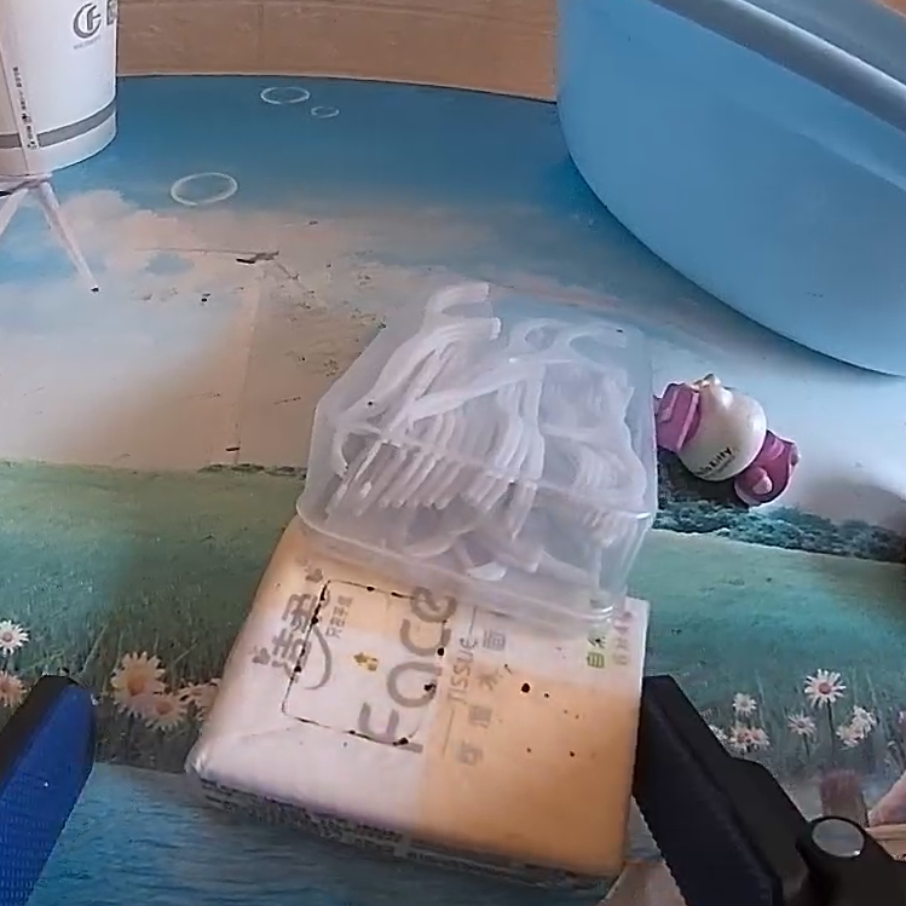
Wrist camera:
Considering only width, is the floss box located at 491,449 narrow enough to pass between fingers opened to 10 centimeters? yep
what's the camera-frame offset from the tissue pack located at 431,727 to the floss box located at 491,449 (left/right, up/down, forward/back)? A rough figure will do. right 1 centimeter, up 4 centimeters, forward 1 centimeter
